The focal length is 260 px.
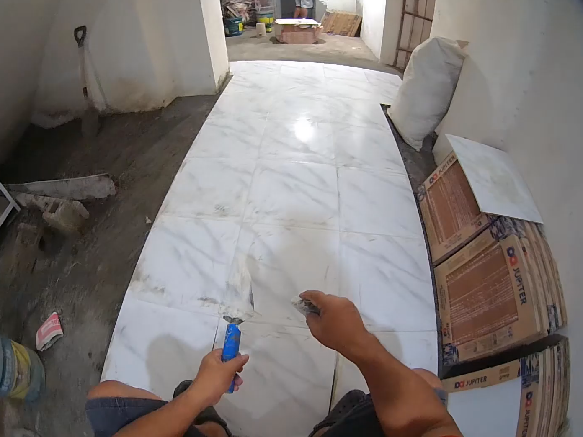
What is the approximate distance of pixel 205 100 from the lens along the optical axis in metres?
1.665

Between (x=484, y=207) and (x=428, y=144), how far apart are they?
0.997 meters

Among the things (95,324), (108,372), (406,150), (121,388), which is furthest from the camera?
(406,150)

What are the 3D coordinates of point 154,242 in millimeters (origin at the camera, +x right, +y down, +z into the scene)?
(-567, 96, 966)

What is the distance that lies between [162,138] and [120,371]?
1.316 meters

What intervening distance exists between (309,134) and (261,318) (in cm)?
103.6

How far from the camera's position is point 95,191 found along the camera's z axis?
41.32 inches

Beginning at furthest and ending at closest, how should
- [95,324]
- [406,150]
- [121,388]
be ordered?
[406,150] → [95,324] → [121,388]

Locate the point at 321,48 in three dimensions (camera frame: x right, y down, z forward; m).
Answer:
(0.415, -1.992, 2.553)

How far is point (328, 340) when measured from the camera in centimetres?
37.8

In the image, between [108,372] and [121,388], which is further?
[108,372]

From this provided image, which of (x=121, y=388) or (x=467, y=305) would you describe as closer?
(x=121, y=388)

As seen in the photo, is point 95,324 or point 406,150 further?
point 406,150

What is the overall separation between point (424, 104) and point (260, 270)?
1313 millimetres

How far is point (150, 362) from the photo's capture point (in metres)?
0.665

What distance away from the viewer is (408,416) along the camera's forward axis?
25.8 cm

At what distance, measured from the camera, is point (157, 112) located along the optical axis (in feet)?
5.287

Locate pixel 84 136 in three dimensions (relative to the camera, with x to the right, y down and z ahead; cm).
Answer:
(-159.2, -68.0, 146.9)

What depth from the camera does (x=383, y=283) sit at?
90.9 cm

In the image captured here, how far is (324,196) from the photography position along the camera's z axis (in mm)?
1141

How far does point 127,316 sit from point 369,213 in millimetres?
1065

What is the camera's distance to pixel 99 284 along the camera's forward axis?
85.3cm

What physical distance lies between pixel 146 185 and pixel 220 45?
1.278m
